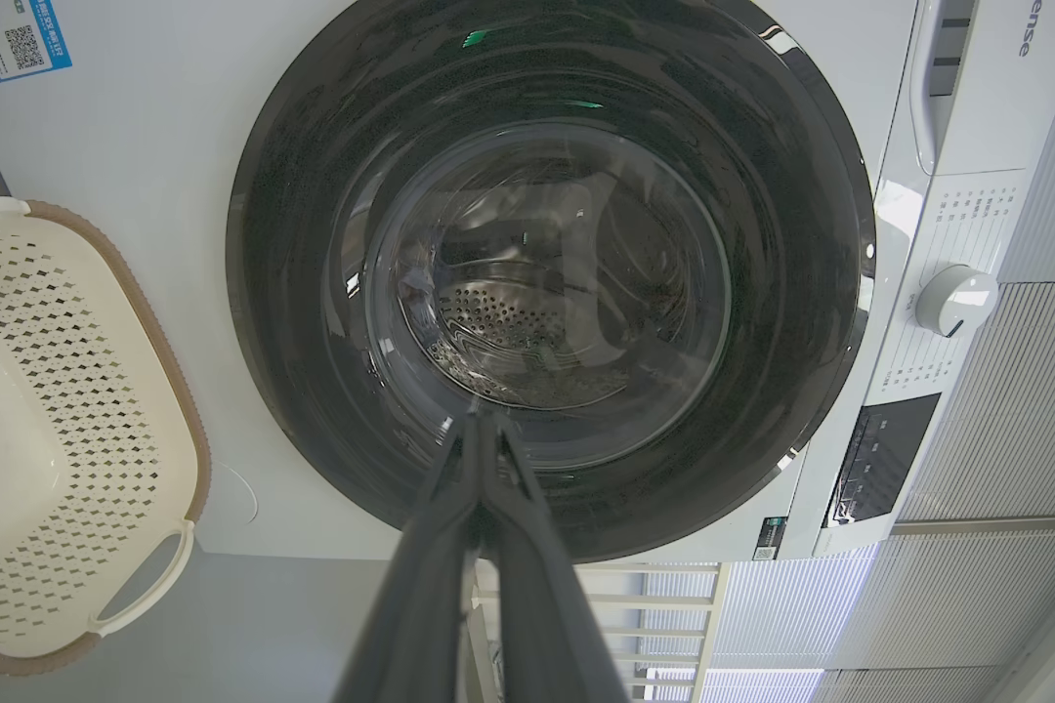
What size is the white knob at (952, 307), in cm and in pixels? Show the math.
Real size ~ 4.8 cm
Edges: (940, 334), (970, 269)
Apparent size = sqrt((970 - 940)**2 + (334 - 269)**2) = 72 px
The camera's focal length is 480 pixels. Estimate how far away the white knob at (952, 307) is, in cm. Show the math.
Distance from the camera = focal length * real size / apparent size = 480 * 4.8 / 72 = 32.0 cm
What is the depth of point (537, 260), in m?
0.385
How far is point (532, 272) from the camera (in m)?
0.391
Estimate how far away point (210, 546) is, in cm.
56.3
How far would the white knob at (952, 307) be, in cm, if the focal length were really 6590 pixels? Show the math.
Distance from the camera = focal length * real size / apparent size = 6590 * 4.8 / 72 = 439.3 cm
